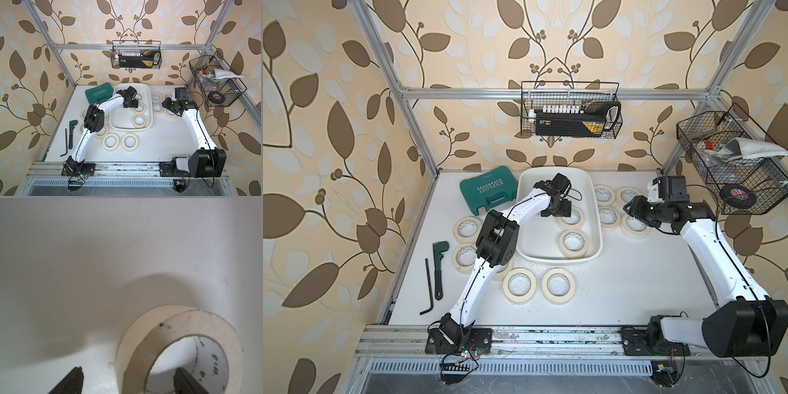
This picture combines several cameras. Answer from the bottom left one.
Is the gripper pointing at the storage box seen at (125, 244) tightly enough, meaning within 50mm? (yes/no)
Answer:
No
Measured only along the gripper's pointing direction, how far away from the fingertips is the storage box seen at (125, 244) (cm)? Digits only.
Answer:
5.5
